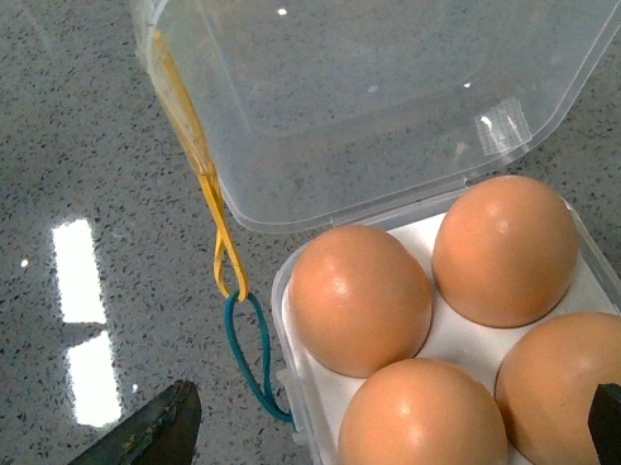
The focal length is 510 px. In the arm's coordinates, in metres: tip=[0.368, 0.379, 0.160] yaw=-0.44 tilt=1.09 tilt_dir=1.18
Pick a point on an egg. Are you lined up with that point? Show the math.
Egg: at (423, 450)
Spot straight below the gripper: (386, 424)
Gap right in the picture ≈ 0.007 m
Gap up in the picture ≈ -0.006 m
Picture right, in the arm's axes = (cos(yaw), sin(yaw)) = (cos(-0.44), sin(-0.44)) = (0.905, -0.426)
Picture up, in the arm's axes = (-sin(yaw), cos(yaw)) = (0.426, 0.905)
Move = gap right × picture right + gap up × picture up = 0.007 × (0.905, -0.426) + (-0.006) × (0.426, 0.905) = (0.004, -0.008) m
Target = tip + move = (0.368, 0.379) + (0.004, -0.008) = (0.372, 0.371) m
Length of the move = √(0.004² + (-0.008)²) = 0.009 m
Lined up (within 0.02 m)? 0.009 < 0.02, so yes
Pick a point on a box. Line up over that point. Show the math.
Box: at (466, 341)
Spot straight below the gripper: (386, 424)
Gap right in the picture ≈ 0.024 m
Gap up in the picture ≈ 0.030 m
Picture right, in the arm's axes = (cos(yaw), sin(yaw)) = (cos(-0.44), sin(-0.44)) = (0.905, -0.426)
Picture up, in the arm's axes = (-sin(yaw), cos(yaw)) = (0.426, 0.905)
Move = gap right × picture right + gap up × picture up = 0.024 × (0.905, -0.426) + 0.030 × (0.426, 0.905) = (0.035, 0.017) m
Target = tip + move = (0.368, 0.379) + (0.035, 0.017) = (0.403, 0.396) m
Length of the move = √(0.035² + 0.017²) = 0.039 m
Lined up before moving (within 0.02 m)? 0.039 ≥ 0.02, so no
